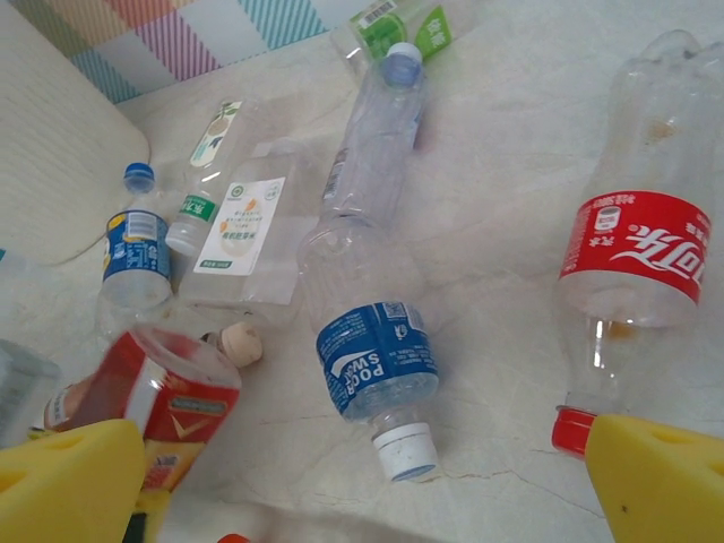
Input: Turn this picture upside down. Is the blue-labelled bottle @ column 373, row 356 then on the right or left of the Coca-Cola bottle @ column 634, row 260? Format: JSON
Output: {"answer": "right"}
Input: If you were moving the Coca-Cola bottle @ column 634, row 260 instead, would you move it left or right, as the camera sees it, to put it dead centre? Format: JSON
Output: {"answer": "left"}
